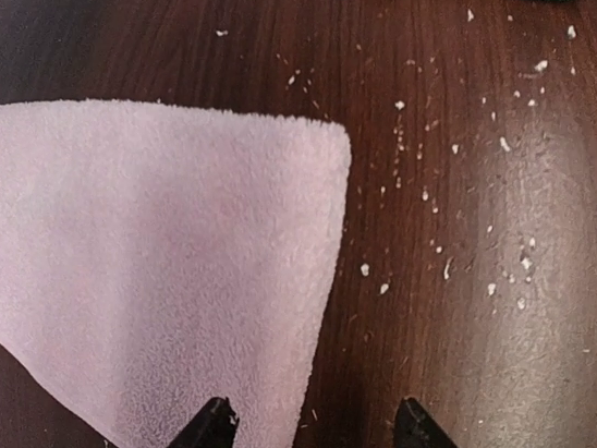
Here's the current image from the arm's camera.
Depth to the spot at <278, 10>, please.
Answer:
~168 millimetres.
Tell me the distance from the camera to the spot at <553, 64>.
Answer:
~127 millimetres.
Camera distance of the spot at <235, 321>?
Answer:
~132 millimetres.
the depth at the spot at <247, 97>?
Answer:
~161 millimetres.
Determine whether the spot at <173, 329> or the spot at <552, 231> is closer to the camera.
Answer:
The spot at <552, 231>.
